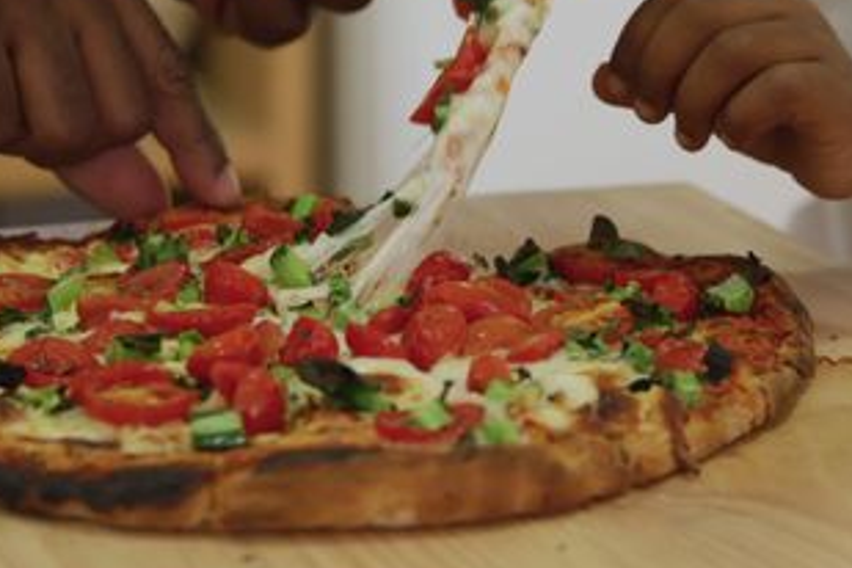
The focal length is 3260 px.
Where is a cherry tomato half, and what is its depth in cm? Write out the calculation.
Location: (130, 395)
Edge pixels: (70, 387), (194, 401)
Size in pixels = sqrt((194 - 70)^2 + (401 - 387)^2) = 125 px
Physical size: about 3.4 cm
Depth = focal length * physical size / size in pixels = 3260 * 3.4 / 125 = 88.7 cm
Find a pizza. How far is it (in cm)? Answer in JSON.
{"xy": [296, 370], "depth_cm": 90.0}
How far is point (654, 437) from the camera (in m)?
0.868
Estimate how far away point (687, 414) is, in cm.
88.5
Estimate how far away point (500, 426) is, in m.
0.852
